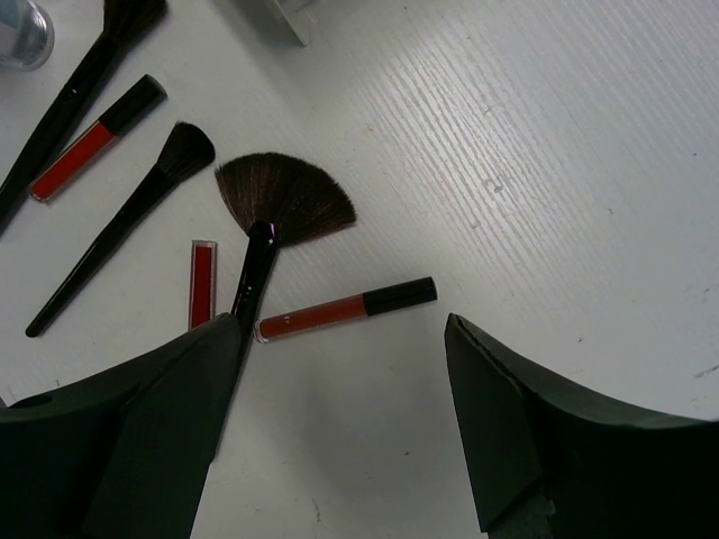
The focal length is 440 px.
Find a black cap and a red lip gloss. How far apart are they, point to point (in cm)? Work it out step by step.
Black cap: at (416, 292), depth ≈ 23.3 cm
Red lip gloss: at (146, 94), depth ≈ 24.5 cm
Offset in the image plane ≈ 18.6 cm
Depth offset = 24.5 − 23.3 = 1.2 cm
Straight-line distance = √(offset in the image plane² + depth offset²) = √(18.6² + 1.2²) = 18.6 cm
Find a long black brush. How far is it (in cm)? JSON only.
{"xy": [130, 19], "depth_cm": 24.2}
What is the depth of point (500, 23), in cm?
22.2
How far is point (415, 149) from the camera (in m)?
0.23
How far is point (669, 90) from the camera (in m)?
0.21
